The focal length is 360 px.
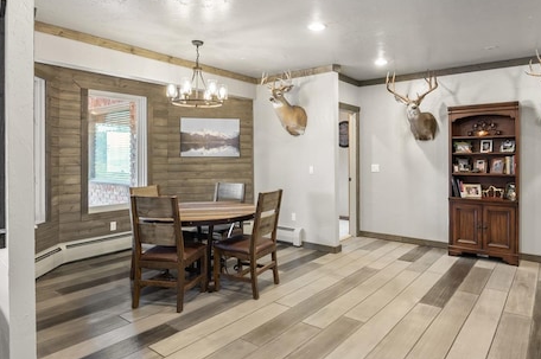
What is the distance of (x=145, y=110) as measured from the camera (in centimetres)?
514

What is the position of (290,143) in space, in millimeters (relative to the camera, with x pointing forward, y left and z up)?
(5626, -323, 565)

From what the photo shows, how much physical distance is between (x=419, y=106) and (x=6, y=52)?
4714mm

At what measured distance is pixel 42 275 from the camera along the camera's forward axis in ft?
13.5

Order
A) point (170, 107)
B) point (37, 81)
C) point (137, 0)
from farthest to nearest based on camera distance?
point (170, 107)
point (37, 81)
point (137, 0)

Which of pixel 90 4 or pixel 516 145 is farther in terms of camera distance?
pixel 516 145

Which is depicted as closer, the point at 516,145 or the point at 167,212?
the point at 167,212

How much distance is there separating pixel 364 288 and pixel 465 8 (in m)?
2.79

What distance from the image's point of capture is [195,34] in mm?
3907

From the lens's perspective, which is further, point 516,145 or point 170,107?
point 170,107

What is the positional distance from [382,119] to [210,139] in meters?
2.76

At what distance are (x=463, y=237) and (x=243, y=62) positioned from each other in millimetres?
3817

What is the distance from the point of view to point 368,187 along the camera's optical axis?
5894mm

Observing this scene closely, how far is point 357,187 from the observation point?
5971 millimetres

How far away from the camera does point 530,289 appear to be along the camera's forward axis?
138 inches

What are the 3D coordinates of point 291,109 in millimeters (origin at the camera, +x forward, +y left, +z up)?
(5267, -321, 1038)

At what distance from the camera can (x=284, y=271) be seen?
4.27 metres

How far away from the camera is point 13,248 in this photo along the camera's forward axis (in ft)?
7.07

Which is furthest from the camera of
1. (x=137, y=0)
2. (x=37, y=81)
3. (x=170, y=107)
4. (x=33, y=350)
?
(x=170, y=107)

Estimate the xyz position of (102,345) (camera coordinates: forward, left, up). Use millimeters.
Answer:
(2683, 1149, -1144)

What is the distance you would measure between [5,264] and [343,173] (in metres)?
6.59

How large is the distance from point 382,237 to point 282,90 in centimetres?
283

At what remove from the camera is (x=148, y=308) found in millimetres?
3292
